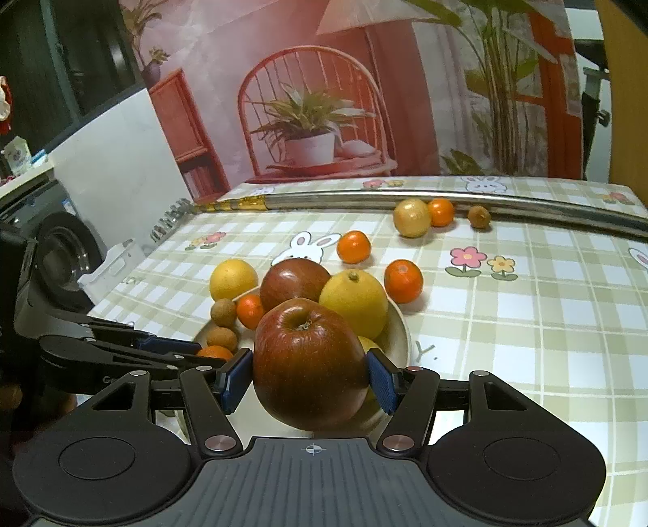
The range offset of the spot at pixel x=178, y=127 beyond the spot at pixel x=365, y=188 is 314 millimetres.
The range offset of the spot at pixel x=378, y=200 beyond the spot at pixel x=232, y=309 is 131 millimetres.
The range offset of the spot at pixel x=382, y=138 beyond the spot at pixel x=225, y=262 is 342 millimetres.
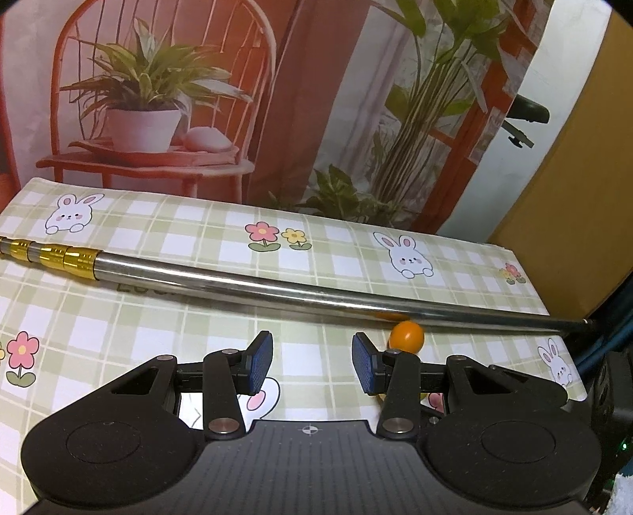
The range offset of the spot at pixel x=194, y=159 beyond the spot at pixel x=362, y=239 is 84 millimetres.
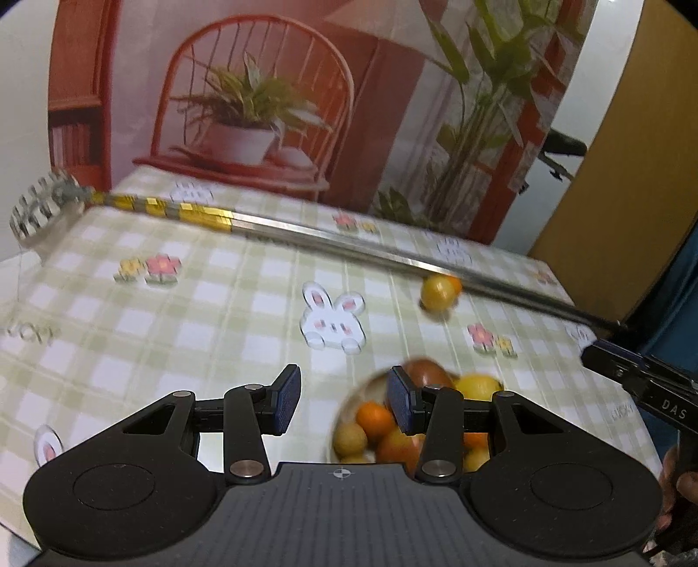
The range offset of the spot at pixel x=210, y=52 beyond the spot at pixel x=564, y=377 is 77 millimetres.
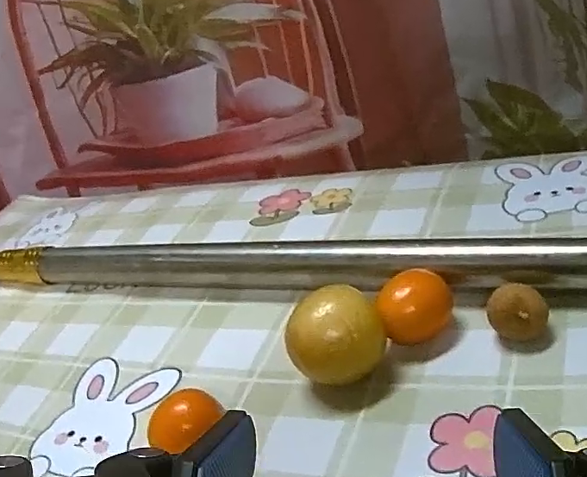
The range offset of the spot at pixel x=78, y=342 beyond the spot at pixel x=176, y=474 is 306 millimetres.
